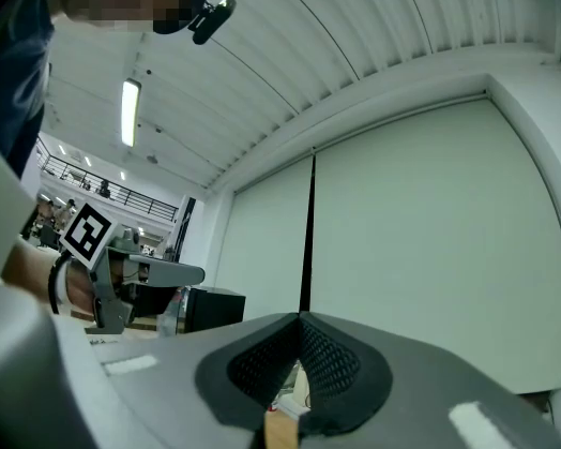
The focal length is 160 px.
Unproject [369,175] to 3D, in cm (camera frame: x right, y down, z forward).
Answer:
(68.1, -39.0, 111.2)

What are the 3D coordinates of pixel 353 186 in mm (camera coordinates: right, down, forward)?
(580, -307, 1197)

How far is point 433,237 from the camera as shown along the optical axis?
2.204ft

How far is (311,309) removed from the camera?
115.6 cm

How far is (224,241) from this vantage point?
8.813ft

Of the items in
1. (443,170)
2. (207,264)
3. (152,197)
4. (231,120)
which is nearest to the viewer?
(443,170)

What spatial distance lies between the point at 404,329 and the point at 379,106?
1617 mm

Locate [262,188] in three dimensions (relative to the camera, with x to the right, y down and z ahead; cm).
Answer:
(-25.4, -51.8, 228.7)

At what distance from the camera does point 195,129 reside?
201.4 centimetres

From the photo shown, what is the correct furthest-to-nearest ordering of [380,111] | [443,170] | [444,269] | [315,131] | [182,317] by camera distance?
[315,131] > [380,111] > [182,317] > [443,170] > [444,269]

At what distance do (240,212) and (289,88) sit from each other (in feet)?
5.990

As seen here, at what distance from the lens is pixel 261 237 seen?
1.884 metres

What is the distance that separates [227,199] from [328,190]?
2056 mm

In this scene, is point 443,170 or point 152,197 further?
point 152,197

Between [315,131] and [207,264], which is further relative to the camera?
[207,264]

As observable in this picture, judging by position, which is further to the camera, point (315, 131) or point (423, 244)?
point (315, 131)

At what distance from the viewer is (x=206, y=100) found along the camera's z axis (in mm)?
1579

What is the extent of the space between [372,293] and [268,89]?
202.7 centimetres

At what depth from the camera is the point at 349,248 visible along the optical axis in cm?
107.6

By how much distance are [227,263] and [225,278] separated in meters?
0.224

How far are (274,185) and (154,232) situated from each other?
28.205 ft

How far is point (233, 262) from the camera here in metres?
2.209

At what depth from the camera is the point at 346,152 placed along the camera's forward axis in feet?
4.474
